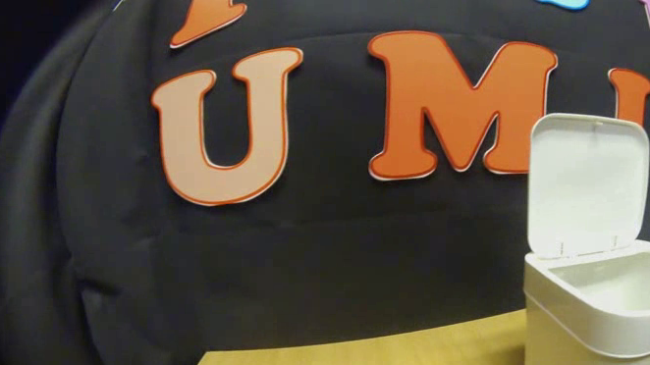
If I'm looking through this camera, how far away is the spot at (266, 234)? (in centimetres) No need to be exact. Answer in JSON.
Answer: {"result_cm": 53}
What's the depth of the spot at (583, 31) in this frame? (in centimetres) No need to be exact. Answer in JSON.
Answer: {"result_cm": 44}
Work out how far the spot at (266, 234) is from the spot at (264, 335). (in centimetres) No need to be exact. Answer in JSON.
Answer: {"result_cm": 23}
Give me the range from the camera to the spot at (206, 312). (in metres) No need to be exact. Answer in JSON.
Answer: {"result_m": 0.56}
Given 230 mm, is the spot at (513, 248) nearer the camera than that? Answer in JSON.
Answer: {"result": false}
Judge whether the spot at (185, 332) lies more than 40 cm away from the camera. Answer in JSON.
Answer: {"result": true}
